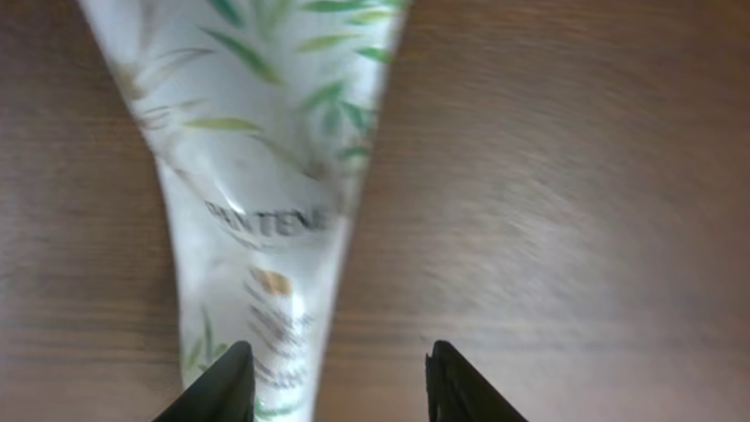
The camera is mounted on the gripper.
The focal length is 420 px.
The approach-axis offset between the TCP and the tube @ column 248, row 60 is 3.7 centimetres.
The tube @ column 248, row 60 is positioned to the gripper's left.
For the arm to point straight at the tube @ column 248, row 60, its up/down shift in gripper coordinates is 6.2 centimetres up.
